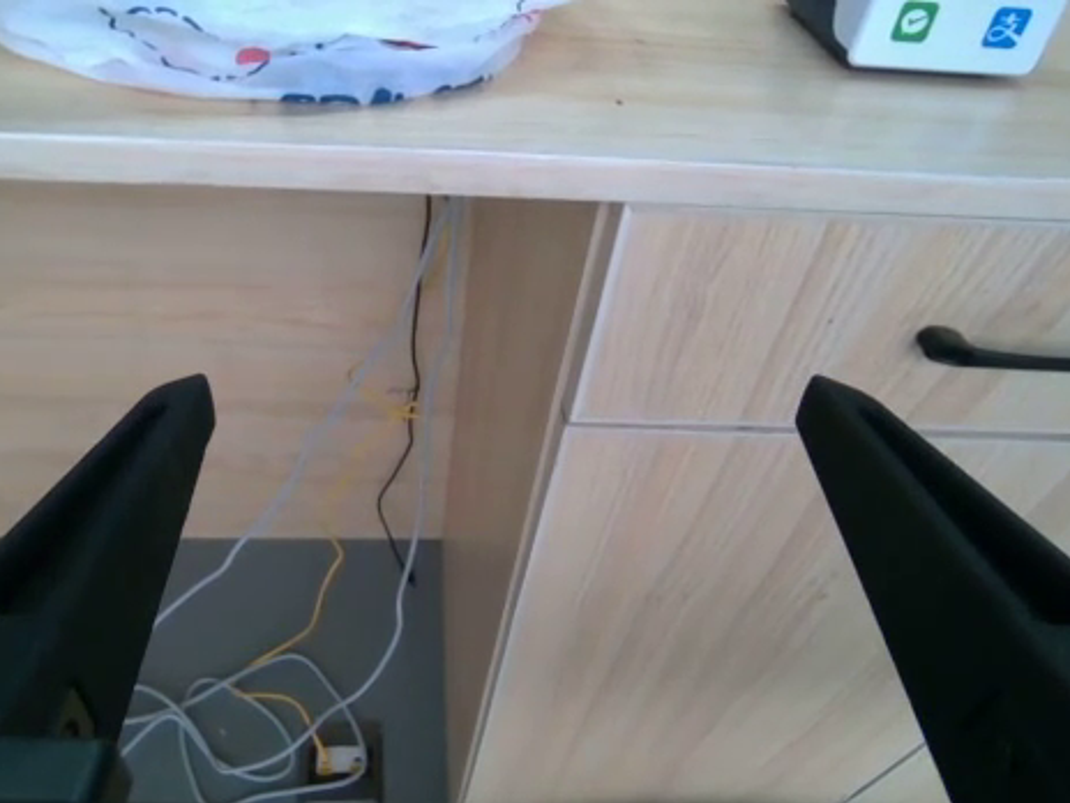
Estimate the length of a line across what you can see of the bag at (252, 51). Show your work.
Physical span ≈ 20.5 cm
Edges: (14, 51), (517, 51)
Span in pixels = 517 - 14 = 503 px
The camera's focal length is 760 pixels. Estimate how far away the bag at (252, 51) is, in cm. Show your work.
Distance from the camera = focal length · physical span / span in pixels = 760 · 20.5 / 503 = 31.0 cm
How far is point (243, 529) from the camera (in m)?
1.229
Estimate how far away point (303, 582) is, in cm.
118.3
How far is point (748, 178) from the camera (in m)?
0.304
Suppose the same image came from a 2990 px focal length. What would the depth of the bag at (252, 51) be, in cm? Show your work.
Distance from the camera = focal length · physical span / span in pixels = 2990 · 20.5 / 503 = 121.9 cm
